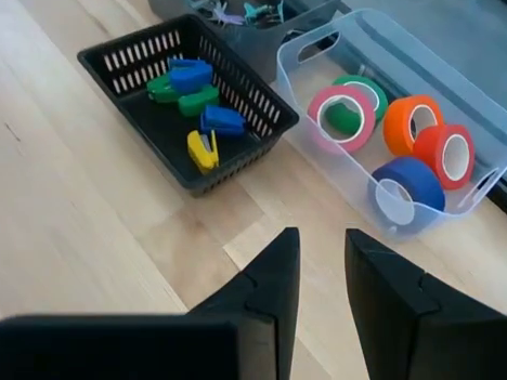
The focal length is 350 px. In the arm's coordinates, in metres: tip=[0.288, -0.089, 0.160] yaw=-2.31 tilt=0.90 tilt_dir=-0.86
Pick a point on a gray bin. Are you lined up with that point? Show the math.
Gray bin: at (256, 43)
Where the gripper would land if lowered vertically: (267, 328)
Gap right in the picture ≈ -0.028 m
Gap up in the picture ≈ 0.231 m
Picture right, in the arm's axes = (cos(yaw), sin(yaw)) = (cos(-2.31), sin(-2.31)) = (-0.674, -0.739)
Picture up, in the arm's axes = (-sin(yaw), cos(yaw)) = (0.739, -0.674)
Move = gap right × picture right + gap up × picture up = -0.028 × (-0.674, -0.739) + 0.231 × (0.739, -0.674) = (0.190, -0.135) m
New position = tip + move = (0.288, -0.089) + (0.190, -0.135) = (0.478, -0.224) m
Length of the move = √(0.190² + (-0.135)²) = 0.233 m
Lined up (within 0.02 m)? 0.233 ≥ 0.02, so no
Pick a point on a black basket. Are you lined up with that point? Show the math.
Black basket: at (126, 61)
Where the gripper would land if lowered vertically: (267, 328)
Gap right in the picture ≈ -0.139 m
Gap up in the picture ≈ 0.209 m
Picture right, in the arm's axes = (cos(yaw), sin(yaw)) = (cos(-2.31), sin(-2.31)) = (-0.674, -0.739)
Picture up, in the arm's axes = (-sin(yaw), cos(yaw)) = (0.739, -0.674)
Move = gap right × picture right + gap up × picture up = -0.139 × (-0.674, -0.739) + 0.209 × (0.739, -0.674) = (0.248, -0.038) m
New position = tip + move = (0.288, -0.089) + (0.248, -0.038) = (0.536, -0.127) m
Length of the move = √(0.248² + (-0.038)²) = 0.251 m
Lined up (within 0.02 m)? 0.251 ≥ 0.02, so no
